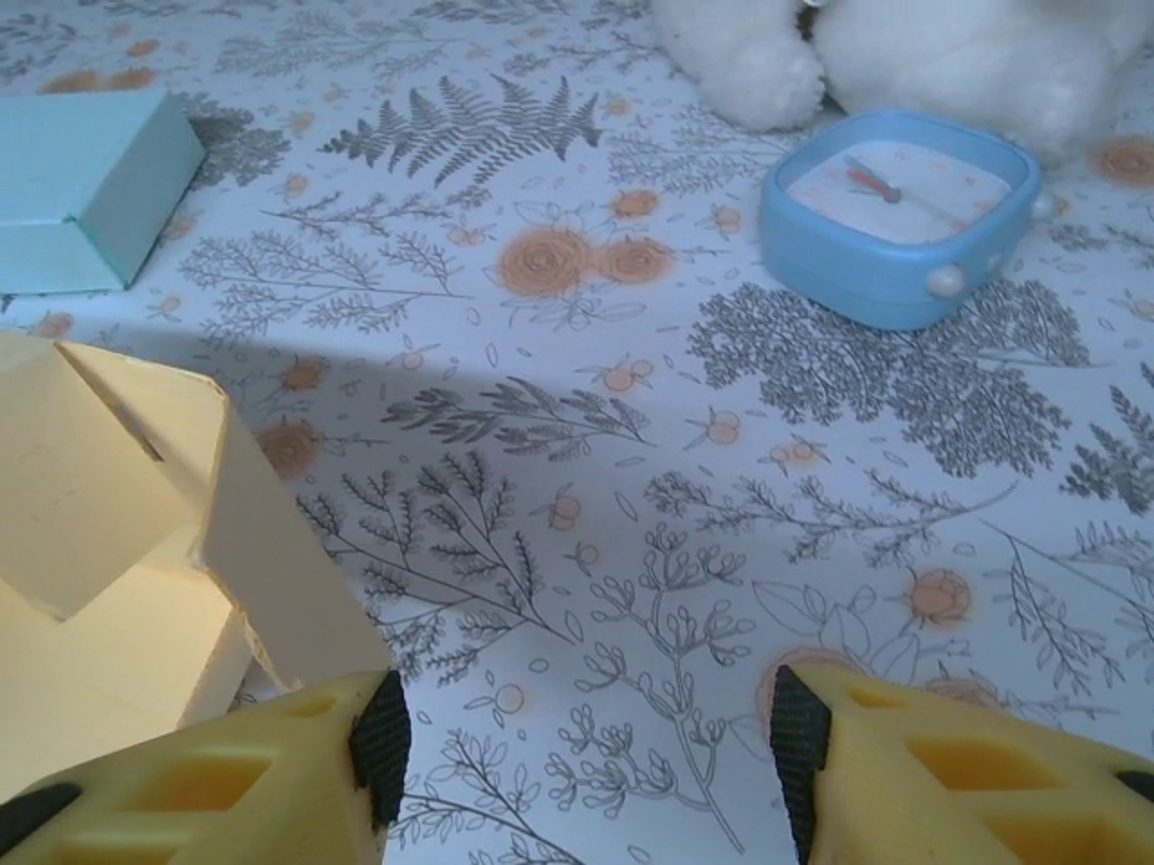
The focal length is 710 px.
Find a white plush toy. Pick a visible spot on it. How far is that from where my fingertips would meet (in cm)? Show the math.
Where the fingertips would meet: at (591, 700), depth ≈ 9.3 cm
White plush toy: at (1028, 71), depth ≈ 26.9 cm
Forward = object depth - fingertip depth = 26.9 - 9.3 = 17.6 cm
Right of the fingertips ≈ 17.2 cm
Down from the fingertips ≈ -17.5 cm
Total distance = √(forward² + right² + down²) = √(17.6² + 17.2² + (-17.5)²) = 30.2 cm
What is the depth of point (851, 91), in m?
0.33
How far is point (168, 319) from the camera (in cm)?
33.1
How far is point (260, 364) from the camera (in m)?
0.31
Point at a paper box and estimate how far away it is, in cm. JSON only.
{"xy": [146, 491], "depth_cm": 15.7}
